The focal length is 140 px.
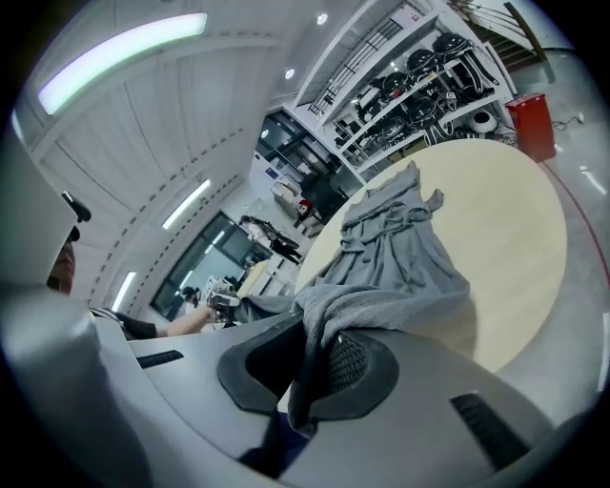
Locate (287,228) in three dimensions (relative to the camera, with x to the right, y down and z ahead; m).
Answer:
(-0.731, -0.468, 4.104)

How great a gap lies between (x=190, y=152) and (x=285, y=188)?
2910 millimetres

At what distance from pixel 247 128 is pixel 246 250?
10.585 feet

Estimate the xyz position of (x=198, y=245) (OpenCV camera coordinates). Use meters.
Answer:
(-3.306, 0.028, 3.541)

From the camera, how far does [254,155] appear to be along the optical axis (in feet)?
11.218

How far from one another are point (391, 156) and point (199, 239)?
4.806 metres

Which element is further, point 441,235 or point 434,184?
point 434,184

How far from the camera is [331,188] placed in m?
2.198

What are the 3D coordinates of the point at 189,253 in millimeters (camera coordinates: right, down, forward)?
(-3562, 248, 3403)

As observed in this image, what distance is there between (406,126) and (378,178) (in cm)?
108.1

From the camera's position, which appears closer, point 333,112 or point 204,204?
point 333,112

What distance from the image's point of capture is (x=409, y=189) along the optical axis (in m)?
0.452

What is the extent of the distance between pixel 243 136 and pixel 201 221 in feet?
8.385

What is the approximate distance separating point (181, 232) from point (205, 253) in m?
0.926

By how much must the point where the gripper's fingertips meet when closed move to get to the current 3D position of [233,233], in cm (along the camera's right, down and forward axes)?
(-239.0, -36.8, 389.7)

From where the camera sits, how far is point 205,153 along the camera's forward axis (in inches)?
80.37

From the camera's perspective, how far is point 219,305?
39.9 cm

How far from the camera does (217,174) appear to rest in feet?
9.832

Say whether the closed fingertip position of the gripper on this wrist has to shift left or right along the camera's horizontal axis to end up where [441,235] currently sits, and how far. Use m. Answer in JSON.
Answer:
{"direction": "right", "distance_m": 0.294}

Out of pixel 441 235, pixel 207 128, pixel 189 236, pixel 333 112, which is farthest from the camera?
pixel 189 236

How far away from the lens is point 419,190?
412 mm

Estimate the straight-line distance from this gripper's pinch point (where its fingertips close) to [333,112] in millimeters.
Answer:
1920

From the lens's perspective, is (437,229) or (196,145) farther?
(196,145)

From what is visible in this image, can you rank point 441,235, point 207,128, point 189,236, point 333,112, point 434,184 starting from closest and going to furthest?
point 441,235, point 434,184, point 333,112, point 207,128, point 189,236

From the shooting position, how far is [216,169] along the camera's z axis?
276.0cm

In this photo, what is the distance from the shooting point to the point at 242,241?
412.2 cm
